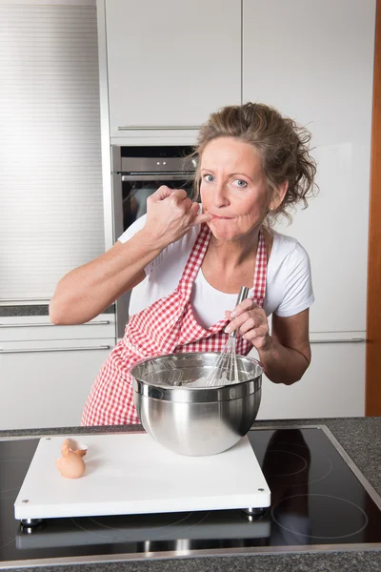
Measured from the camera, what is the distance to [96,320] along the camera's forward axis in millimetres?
2443

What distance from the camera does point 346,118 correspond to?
2.46 m

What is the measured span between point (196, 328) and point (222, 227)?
0.75ft

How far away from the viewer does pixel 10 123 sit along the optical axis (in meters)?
2.45

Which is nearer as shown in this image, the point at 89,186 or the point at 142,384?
the point at 142,384

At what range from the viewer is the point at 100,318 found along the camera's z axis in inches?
96.3

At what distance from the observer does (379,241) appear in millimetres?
2484

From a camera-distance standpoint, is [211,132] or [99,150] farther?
[99,150]

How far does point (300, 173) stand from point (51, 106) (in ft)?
4.55

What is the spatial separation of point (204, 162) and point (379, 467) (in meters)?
0.68

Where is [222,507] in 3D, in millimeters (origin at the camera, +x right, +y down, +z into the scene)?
(44, 304, 839)

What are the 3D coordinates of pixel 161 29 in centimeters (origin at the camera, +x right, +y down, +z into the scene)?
(-11, -99, 235)

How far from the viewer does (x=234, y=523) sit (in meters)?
0.82

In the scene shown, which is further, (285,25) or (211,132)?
(285,25)

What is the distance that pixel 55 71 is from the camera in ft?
8.01

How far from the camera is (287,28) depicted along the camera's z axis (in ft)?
7.85

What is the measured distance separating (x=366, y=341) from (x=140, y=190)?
3.68 ft

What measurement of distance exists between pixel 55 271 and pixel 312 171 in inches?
54.2

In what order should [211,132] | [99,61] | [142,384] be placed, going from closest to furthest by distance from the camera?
1. [142,384]
2. [211,132]
3. [99,61]

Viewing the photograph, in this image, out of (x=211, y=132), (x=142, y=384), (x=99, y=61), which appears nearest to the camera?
(x=142, y=384)

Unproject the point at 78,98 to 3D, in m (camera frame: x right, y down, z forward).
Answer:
(-0.45, -0.75, 2.46)

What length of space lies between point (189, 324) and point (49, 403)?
1.35m

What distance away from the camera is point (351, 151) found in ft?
8.12
